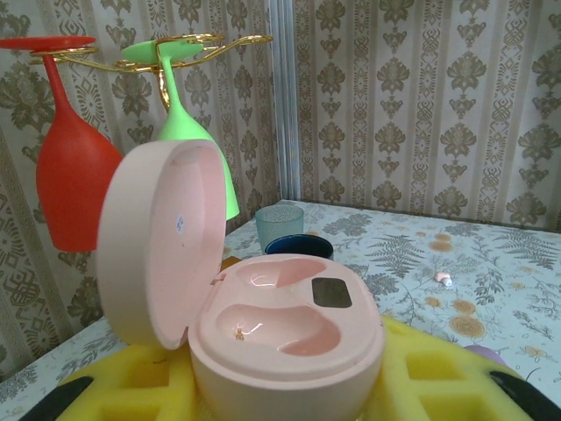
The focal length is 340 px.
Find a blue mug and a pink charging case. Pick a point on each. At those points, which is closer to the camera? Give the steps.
Blue mug: at (308, 245), depth ≈ 48.4 cm
Pink charging case: at (283, 331), depth ≈ 6.7 cm
Compare the depths: 6.7 < 48.4
Closer to the camera: pink charging case
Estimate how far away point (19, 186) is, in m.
0.384
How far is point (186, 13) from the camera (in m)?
0.565
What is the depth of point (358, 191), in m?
0.857
